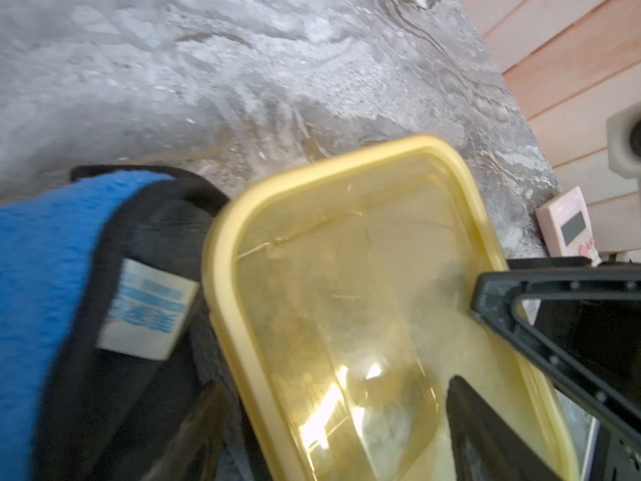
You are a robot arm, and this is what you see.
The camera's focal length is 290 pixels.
vertical distance from gripper axis to the slate-blue cloth at (9, 259) (gripper frame)? A rough figure will do. up by 2 inches
Horizontal alignment with the slate-blue cloth at (9, 259) requires moving which way, left or right? left
